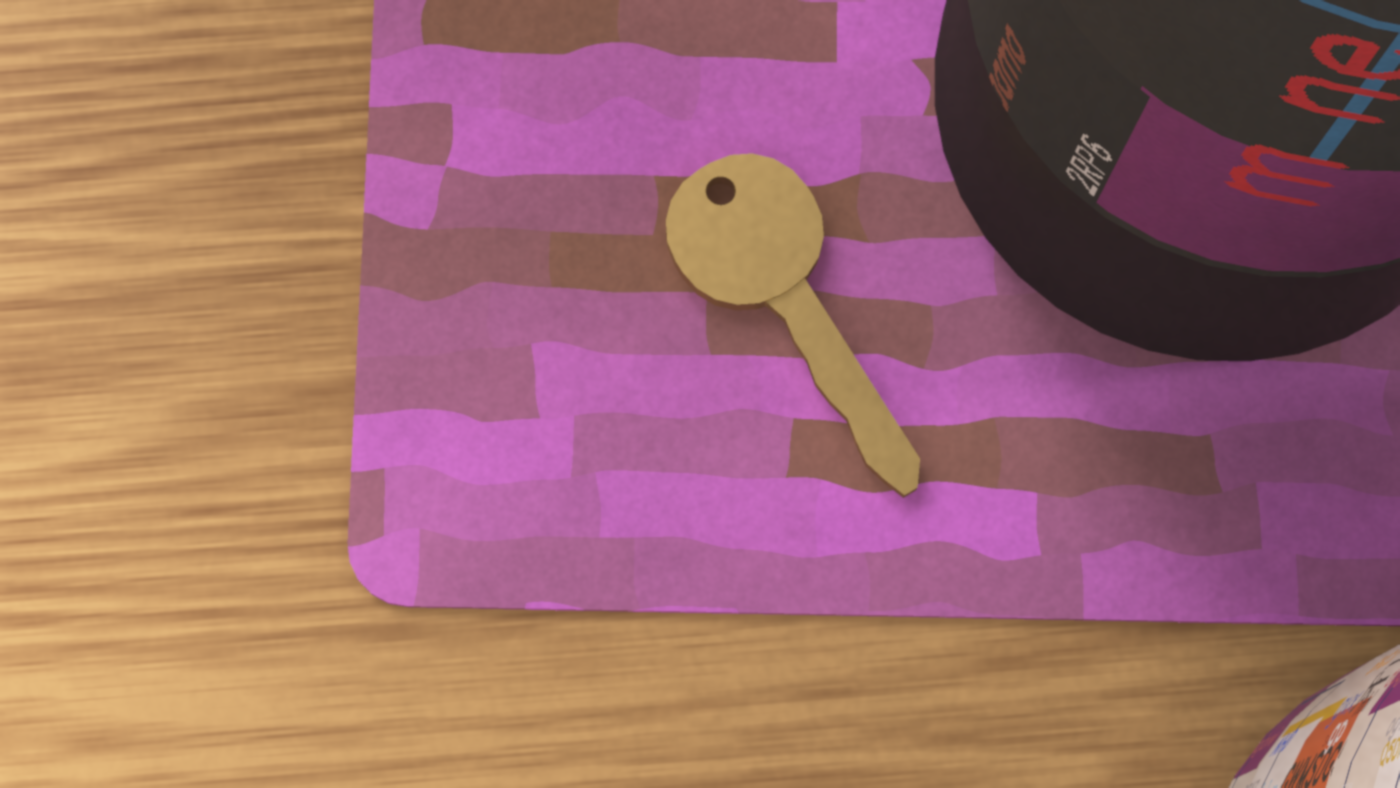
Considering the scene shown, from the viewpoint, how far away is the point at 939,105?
1.169 ft

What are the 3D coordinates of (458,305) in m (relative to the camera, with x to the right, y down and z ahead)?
(-0.032, -0.012, 0.353)

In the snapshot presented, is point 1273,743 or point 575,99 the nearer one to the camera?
point 1273,743

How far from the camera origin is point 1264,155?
0.277 m

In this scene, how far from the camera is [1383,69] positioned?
0.250 m

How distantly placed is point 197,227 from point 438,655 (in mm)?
66

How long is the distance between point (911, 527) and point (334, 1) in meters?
0.105

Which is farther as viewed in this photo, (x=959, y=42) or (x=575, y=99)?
(x=575, y=99)

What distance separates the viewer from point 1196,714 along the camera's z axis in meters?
0.343

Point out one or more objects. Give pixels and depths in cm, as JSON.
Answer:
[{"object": "key", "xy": [773, 273], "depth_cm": 35.2}]

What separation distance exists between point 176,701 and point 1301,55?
168 millimetres

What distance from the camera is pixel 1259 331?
338 millimetres

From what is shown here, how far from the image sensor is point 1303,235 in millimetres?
298

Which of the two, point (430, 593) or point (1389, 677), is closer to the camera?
point (1389, 677)

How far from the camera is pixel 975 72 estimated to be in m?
0.326

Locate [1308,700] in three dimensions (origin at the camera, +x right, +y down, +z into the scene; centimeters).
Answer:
(7.5, 3.8, 33.2)

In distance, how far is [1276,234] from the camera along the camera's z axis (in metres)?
0.299

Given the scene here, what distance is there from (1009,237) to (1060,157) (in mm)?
37
